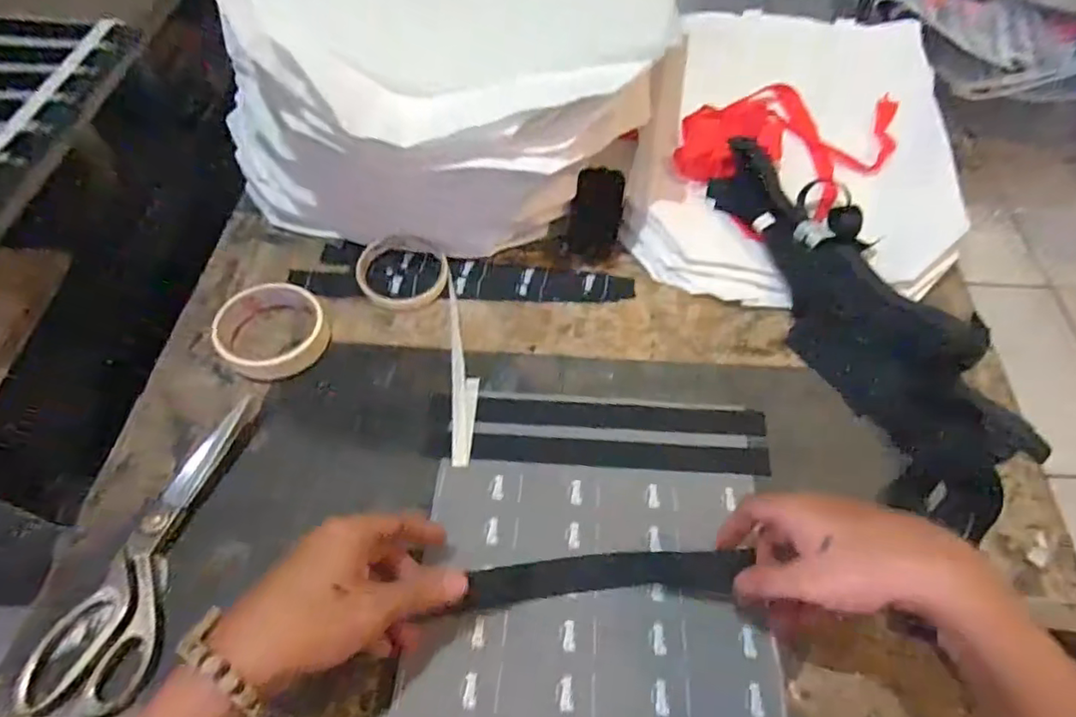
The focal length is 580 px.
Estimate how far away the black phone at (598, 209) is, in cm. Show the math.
Edges: (604, 167), (586, 263)
Physical size across the line of sight ≈ 10.4 cm
Size in pixels = √((604 − 586)² + (263 − 167)²) = 98 px
Distance = focal length × physical size / size in pixels = 580 × 10.4 / 98 = 61.6 cm
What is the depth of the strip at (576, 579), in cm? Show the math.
Edges: (466, 579), (754, 563)
Physical size across the line of sight ≈ 21.3 cm
Size in pixels = √((754 − 466)² + (579 − 563)²) = 288 px
Distance = focal length × physical size / size in pixels = 580 × 21.3 / 288 = 42.9 cm
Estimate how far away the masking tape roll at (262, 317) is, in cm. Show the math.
Edges: (209, 331), (331, 331)
Physical size across the line of sight ≈ 11.0 cm
Size in pixels = 331 − 209 = 122 px
Distance = focal length × physical size / size in pixels = 580 × 11.0 / 122 = 52.3 cm
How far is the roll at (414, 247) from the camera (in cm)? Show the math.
Edges: (354, 273), (451, 273)
Physical size across the line of sight ≈ 9.5 cm
Size in pixels = 451 − 354 = 97 px
Distance = focal length × physical size / size in pixels = 580 × 9.5 / 97 = 56.8 cm
